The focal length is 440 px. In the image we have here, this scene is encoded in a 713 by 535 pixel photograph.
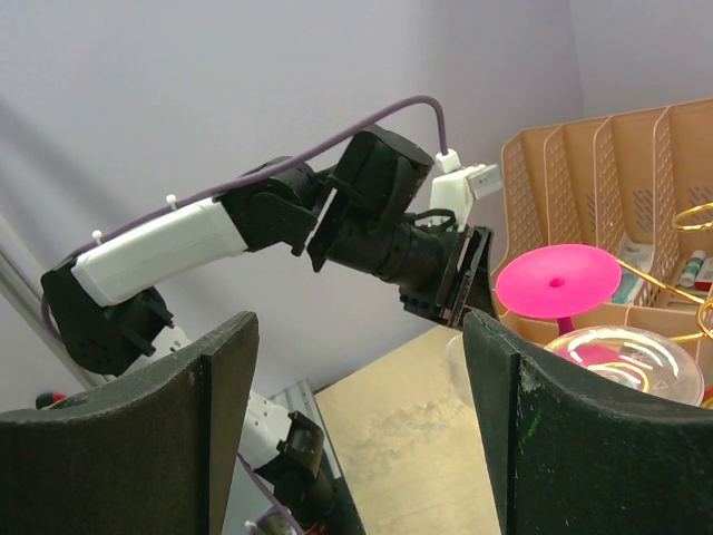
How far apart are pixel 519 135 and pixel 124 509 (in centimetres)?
86.6

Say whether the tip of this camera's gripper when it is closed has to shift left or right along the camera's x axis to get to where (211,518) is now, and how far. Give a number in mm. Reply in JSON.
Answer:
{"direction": "left", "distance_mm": 35}

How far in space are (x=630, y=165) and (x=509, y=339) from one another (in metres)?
0.76

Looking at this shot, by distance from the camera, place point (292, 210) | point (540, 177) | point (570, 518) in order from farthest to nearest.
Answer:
point (540, 177)
point (292, 210)
point (570, 518)

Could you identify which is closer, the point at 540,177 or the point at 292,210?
the point at 292,210

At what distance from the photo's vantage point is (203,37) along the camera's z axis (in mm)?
661

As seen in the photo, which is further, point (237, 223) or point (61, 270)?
point (61, 270)

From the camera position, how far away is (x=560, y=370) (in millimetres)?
92

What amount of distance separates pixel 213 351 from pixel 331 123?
2.293 feet

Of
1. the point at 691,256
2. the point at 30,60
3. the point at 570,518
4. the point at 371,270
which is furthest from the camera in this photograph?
the point at 691,256

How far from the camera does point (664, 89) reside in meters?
0.70

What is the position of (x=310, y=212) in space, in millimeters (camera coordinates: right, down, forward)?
(-43, -48, 348)

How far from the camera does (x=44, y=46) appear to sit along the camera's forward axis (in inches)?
24.38

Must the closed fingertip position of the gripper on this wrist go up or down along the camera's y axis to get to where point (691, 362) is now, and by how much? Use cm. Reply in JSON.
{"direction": "down", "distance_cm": 2.3}

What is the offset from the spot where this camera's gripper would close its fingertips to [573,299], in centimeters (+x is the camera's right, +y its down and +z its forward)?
(12.6, 0.0, 11.1)

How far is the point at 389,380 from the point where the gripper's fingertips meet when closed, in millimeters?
664

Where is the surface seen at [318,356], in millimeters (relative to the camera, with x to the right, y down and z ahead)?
(-91, 164, 871)

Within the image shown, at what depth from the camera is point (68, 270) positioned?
0.40 metres

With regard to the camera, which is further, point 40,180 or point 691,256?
point 691,256

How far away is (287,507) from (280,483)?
46 mm

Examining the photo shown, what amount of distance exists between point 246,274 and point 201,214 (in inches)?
16.37

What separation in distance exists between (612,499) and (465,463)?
575 millimetres

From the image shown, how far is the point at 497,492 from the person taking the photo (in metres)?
0.11

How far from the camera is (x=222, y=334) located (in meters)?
0.12

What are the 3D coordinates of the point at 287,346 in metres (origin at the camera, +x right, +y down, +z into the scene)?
(-0.147, 0.140, 0.847)

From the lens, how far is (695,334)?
1.745 feet

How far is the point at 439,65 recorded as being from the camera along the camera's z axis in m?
0.76
